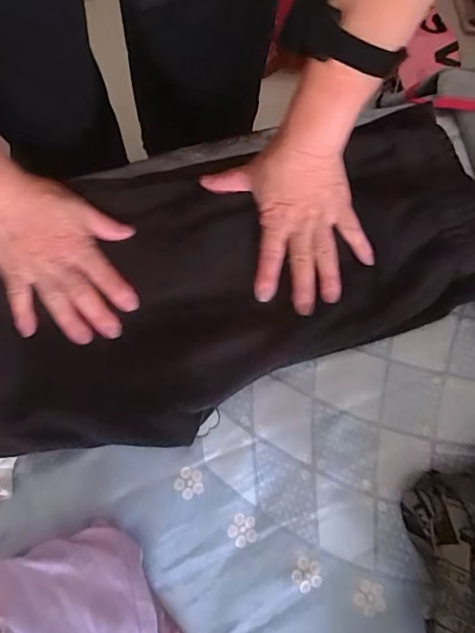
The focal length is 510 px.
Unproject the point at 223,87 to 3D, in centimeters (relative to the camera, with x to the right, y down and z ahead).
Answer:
(-1.5, -24.8, 53.4)

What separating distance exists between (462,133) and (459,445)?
0.328 metres

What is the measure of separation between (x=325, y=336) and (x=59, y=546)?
27.1 cm

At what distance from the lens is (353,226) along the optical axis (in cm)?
47.3

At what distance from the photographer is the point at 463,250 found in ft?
1.456

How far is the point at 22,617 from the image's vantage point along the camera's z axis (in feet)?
1.188

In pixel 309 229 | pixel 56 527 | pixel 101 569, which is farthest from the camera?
pixel 309 229

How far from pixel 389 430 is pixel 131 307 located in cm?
24.8

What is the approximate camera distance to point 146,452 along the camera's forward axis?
17.13 inches

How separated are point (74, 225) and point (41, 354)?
118mm

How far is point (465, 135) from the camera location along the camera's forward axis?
544 mm

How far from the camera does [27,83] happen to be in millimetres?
473

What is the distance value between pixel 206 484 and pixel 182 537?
0.043m

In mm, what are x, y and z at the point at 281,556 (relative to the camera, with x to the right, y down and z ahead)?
(34, 189, 421)

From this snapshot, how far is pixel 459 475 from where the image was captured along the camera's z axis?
1.394 ft

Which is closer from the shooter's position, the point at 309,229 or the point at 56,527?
the point at 56,527

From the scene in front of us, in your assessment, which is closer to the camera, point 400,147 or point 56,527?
point 56,527

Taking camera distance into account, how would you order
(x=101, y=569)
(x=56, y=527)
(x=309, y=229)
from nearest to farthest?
(x=101, y=569) < (x=56, y=527) < (x=309, y=229)

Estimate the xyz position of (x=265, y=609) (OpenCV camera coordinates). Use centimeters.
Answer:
(2.1, 22.5, 41.3)

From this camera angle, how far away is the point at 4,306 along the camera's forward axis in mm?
446

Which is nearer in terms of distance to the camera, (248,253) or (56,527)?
(56,527)

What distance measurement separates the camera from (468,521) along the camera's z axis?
379 millimetres

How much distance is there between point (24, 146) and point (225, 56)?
0.747 ft
